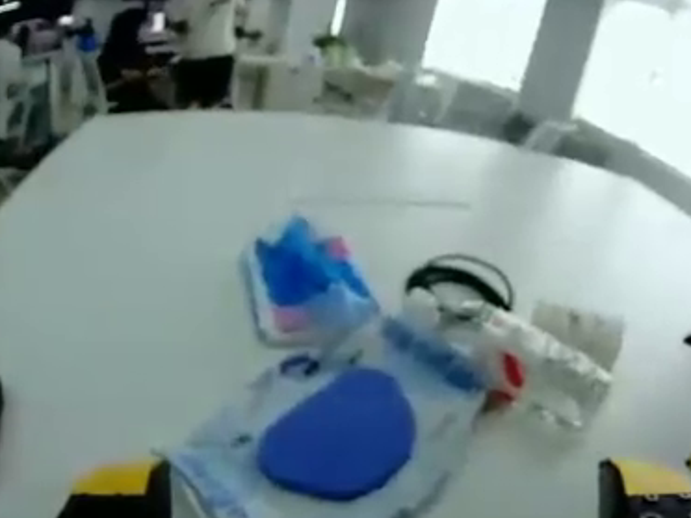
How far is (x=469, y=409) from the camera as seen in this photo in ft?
0.809

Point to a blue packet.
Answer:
[303, 279]

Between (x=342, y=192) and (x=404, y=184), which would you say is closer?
(x=342, y=192)

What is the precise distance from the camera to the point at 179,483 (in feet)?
0.595

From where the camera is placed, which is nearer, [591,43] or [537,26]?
[591,43]

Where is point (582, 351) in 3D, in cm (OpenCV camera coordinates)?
(19.5, 7.4, 27.7)

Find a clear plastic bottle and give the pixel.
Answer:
(524, 361)

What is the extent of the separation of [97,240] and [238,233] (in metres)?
0.165

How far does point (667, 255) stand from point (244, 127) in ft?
3.371

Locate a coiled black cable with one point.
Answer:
(463, 283)

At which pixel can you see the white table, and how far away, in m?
(143, 216), 0.434 m

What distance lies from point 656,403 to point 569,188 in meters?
0.817

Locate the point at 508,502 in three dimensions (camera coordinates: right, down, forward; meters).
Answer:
(0.099, 0.150, 0.196)

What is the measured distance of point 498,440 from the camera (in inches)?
9.43

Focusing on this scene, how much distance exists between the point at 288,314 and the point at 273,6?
564.8cm

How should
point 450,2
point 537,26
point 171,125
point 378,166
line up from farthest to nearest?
1. point 450,2
2. point 537,26
3. point 171,125
4. point 378,166

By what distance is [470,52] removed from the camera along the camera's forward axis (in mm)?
3456

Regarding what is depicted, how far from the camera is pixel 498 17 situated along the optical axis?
3037 mm

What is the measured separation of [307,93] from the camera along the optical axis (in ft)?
9.717

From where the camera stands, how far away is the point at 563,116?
8.253ft

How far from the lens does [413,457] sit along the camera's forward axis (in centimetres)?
21.4
